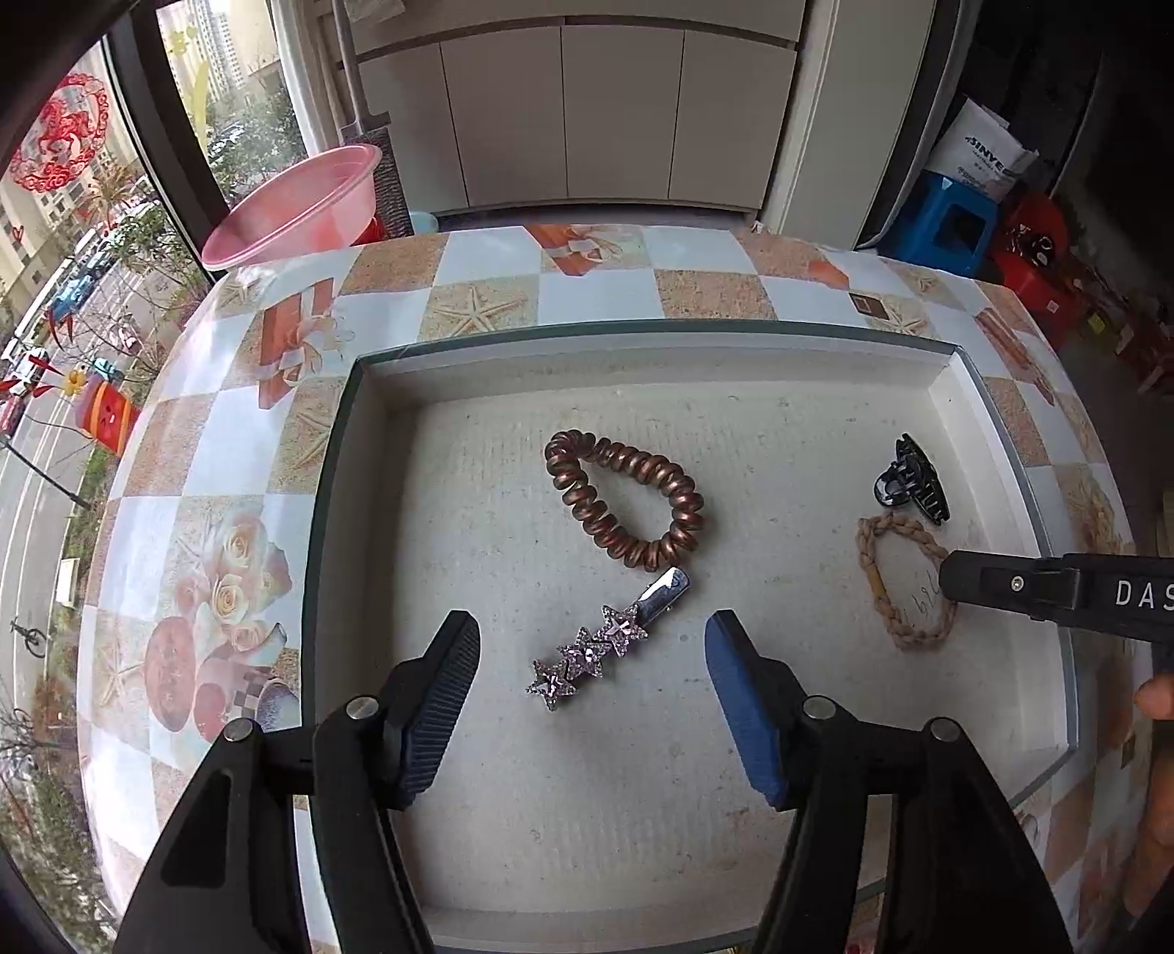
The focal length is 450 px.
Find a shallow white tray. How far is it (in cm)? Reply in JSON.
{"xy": [605, 823], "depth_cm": 11.8}
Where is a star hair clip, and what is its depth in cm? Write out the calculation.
Position in the image: (621, 627)
Edge pixels: (535, 693), (687, 576)
Size in pixels = sqrt((687 - 535)**2 + (693 - 576)**2) = 192 px
True size ~ 6.1 cm
Depth = focal length * true size / size in pixels = 450 * 6.1 / 192 = 14.3 cm
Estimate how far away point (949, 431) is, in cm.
18.2
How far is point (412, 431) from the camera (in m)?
0.179
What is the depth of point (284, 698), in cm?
13.2
